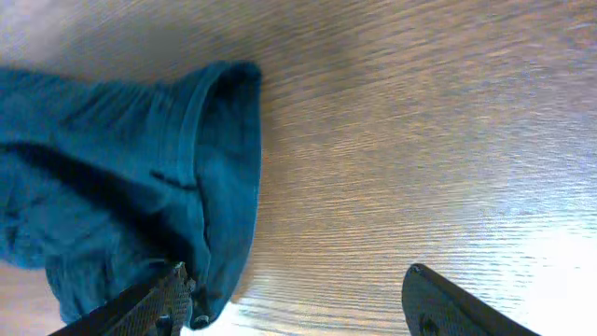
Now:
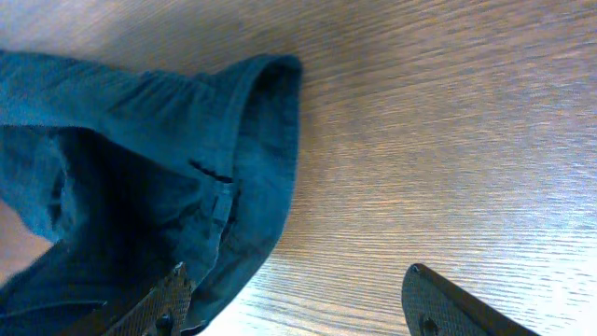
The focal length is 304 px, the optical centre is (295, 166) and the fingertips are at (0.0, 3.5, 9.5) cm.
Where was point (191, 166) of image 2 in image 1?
[154, 177]
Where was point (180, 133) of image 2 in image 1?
[138, 143]
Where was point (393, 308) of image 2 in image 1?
[359, 304]
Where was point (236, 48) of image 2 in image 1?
[193, 52]
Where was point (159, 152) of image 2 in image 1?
[117, 162]
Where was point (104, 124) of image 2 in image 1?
[56, 137]
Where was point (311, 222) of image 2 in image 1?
[275, 225]
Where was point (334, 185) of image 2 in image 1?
[294, 186]
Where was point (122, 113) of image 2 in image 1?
[76, 125]
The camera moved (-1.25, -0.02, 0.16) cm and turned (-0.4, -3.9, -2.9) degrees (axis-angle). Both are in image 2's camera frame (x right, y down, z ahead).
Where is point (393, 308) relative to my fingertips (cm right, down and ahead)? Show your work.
Same point in image 1: (359, 304)
Lens distortion: small
With the camera's turn undone = (359, 304) rotated by (0.4, 3.9, 2.9) degrees = (374, 307)
Parallax in x = 374 - 393 = -19 px
Pixels from centre = 374 - 295 = 79 px
Depth = (focal length × move right - pixels from centre × move ahead) / parallax = (304 × (-1.25) - 79 × 0.16) / (-19) = (-380 - 12.64) / (-19) = -392.64 / (-19) = 20.7 cm
Right of the camera = (x - centre x) × depth / focal length = (393 - 295) × 20.7 / 304 = 6.7 cm
Down from the camera = (y - centre y) × depth / focal length = (308 - 166) × 20.7 / 304 = 9.7 cm
Offset = (right, down, depth) - fingertips = (6.7, 9.7, 20.7) - (0.0, 3.5, 9.5) = (6.7, 6.2, 11.2) cm
If I closed now, would that point be between the fingertips? no
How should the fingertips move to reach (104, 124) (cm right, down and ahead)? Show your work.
Same point in image 1: (56, 137)
Lens distortion: small
With the camera's turn undone = (56, 137) rotated by (0.4, 3.9, 2.9) degrees = (89, 125)
Parallax in x = 89 - 104 = -15 px
Pixels from centre = 89 - 295 = -206 px
Depth = (focal length × move right - pixels from centre × move ahead) / parallax = (304 × (-1.25) - (-206) × 0.16) / (-15) = (-380 - (-32.96)) / (-15) = -347.04 / (-15) = 23.1 cm
Right of the camera ≈ -14.7 cm
Down from the camera ≈ -3.3 cm
Offset = (right, down, depth) - fingertips = (-14.7, -3.3, 23.1) - (0.0, 3.5, 9.5) = (-14.7, -6.8, 13.6) cm
If I closed now, would that point be between the fingertips? no
